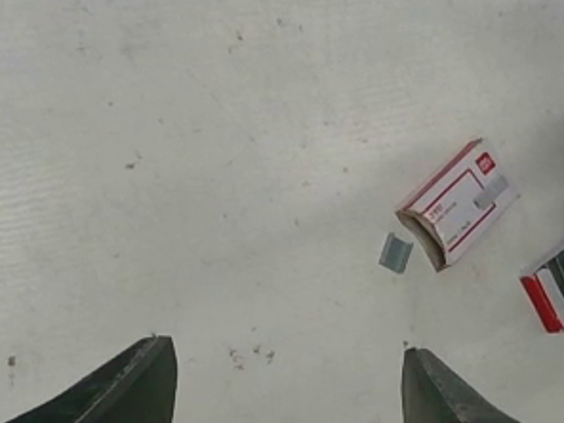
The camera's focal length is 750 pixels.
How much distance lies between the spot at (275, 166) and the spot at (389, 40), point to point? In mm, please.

Close to 99 mm.

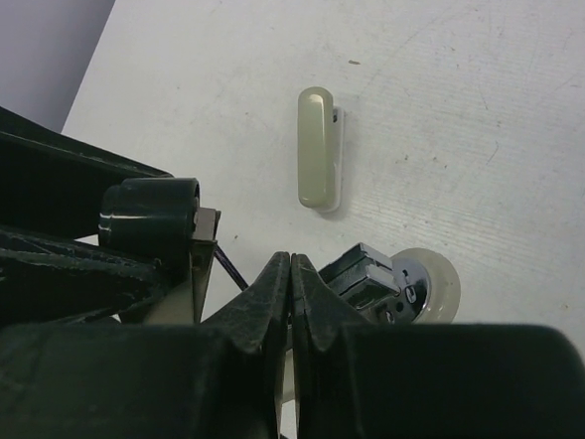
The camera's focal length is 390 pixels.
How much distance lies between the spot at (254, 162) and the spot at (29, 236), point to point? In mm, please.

Close to 318 mm.

